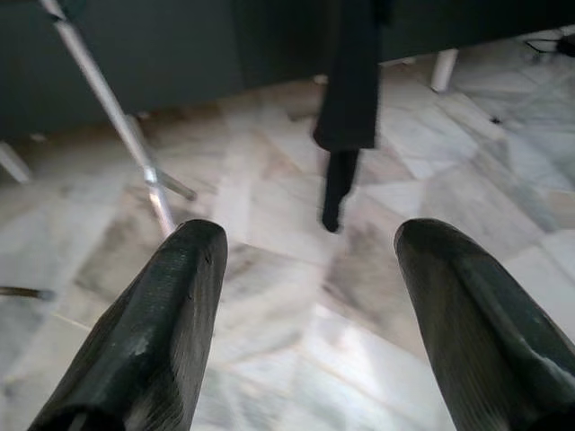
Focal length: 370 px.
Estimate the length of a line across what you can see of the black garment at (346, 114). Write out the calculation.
True span ≈ 9.0 cm
Edge pixels: (321, 112), (376, 117)
Span in pixels = √((376 − 321)² + (117 − 112)²) = 55 px
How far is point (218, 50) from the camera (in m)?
0.952
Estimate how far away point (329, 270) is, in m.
0.909
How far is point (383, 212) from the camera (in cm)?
101.5
